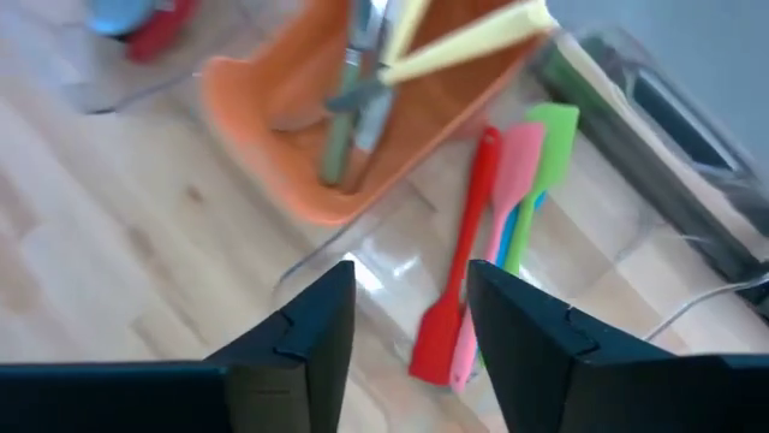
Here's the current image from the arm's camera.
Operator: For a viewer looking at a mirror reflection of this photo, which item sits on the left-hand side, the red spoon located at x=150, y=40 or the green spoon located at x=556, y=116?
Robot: The green spoon
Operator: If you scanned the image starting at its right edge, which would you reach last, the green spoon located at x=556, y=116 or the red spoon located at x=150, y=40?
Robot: The red spoon
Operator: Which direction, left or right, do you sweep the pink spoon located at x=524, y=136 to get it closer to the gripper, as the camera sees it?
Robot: Left
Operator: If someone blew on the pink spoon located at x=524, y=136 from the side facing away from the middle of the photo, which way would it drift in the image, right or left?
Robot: Left
